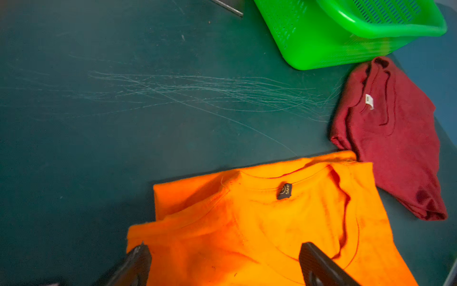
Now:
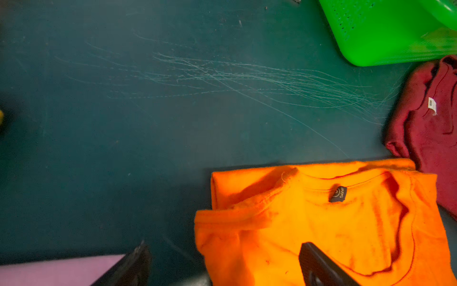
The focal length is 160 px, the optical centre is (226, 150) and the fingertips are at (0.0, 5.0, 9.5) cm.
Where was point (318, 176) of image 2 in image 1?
[265, 176]
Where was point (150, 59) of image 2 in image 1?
[84, 78]
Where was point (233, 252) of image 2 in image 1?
[173, 263]
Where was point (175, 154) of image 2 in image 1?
[114, 170]
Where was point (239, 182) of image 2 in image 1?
[182, 192]
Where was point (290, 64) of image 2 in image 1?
[236, 73]
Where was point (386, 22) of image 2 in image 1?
[312, 31]
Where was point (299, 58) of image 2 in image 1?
[244, 67]
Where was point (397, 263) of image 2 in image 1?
[344, 249]
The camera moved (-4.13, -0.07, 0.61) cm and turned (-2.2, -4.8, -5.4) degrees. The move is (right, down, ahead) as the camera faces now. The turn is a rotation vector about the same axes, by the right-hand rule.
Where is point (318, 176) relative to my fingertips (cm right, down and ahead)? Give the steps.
In image 1: (265, 176)
Lens distortion: small
Corrected for the turn = (265, 176) rotated by (2.2, 4.8, 5.4) degrees = (277, 175)
Disparity in x = 277 - 318 = -41 px
Pixels from centre = 277 - 226 = 51 px
Depth = (focal length × move right - pixels from centre × move ahead) / disparity = (160 × (-4.13) - 51 × 0.61) / (-41) = (-660.8 - 31.11) / (-41) = -691.91 / (-41) = 16.9 cm
Right of the camera ≈ 9.7 cm
Down from the camera ≈ 2.5 cm
Offset = (right, down, depth) - fingertips = (9.7, 2.5, 16.9) - (0.0, 5.0, 9.5) = (9.7, -2.5, 7.4) cm
If I closed now, would that point be between the fingertips? no
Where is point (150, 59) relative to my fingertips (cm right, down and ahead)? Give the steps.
In image 1: (84, 78)
Lens distortion: small
Corrected for the turn = (84, 78) rotated by (2.2, 4.8, 5.4) degrees = (111, 64)
Disparity in x = 111 - 150 = -39 px
Pixels from centre = 111 - 226 = -115 px
Depth = (focal length × move right - pixels from centre × move ahead) / disparity = (160 × (-4.13) - (-115) × 0.61) / (-39) = (-660.8 - (-70.15)) / (-39) = -590.65 / (-39) = 15.1 cm
Right of the camera ≈ -7.2 cm
Down from the camera ≈ -8.0 cm
Offset = (right, down, depth) - fingertips = (-7.2, -8.0, 15.1) - (0.0, 5.0, 9.5) = (-7.2, -13.0, 5.6) cm
If I closed now, would that point be between the fingertips? no
